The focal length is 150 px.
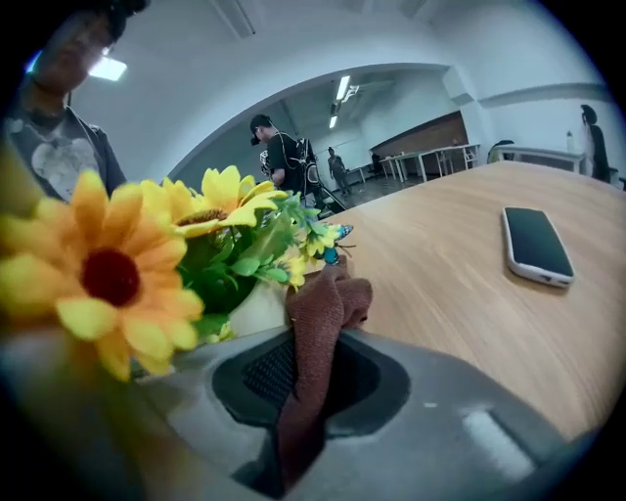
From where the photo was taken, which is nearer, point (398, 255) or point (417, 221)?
point (398, 255)

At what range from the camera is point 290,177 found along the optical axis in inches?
41.96

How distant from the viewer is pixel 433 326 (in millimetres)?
92

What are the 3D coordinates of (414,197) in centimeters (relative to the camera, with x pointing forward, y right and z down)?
(34.5, 27.0, -14.5)

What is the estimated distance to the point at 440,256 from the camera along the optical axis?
147 mm

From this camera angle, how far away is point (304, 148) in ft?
3.293

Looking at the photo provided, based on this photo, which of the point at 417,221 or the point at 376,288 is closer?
the point at 376,288

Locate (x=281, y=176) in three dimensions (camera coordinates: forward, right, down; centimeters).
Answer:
(103.6, -25.6, -56.1)

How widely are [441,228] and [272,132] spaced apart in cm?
131.5

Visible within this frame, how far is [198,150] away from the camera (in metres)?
1.516

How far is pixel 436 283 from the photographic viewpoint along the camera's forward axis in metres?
0.122

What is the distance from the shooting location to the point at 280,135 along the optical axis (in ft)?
3.122

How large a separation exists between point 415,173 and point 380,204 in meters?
4.926

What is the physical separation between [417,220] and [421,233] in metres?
0.052

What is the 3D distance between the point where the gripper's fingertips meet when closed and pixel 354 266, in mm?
124

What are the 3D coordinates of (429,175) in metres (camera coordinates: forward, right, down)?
(3.110, 3.068, -2.005)

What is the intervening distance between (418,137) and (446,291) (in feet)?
15.629

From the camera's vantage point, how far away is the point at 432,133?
7.579 feet

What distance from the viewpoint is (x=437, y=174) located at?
9.398 feet

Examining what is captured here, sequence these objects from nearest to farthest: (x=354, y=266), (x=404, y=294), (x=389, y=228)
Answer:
(x=404, y=294) → (x=354, y=266) → (x=389, y=228)

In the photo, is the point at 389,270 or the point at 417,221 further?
the point at 417,221

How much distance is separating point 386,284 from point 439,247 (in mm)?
94

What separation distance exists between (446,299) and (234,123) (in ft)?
8.060

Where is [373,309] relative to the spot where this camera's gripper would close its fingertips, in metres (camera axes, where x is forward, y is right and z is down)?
(0.029, 0.065, 0.006)

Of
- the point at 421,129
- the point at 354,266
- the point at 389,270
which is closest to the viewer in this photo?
the point at 389,270
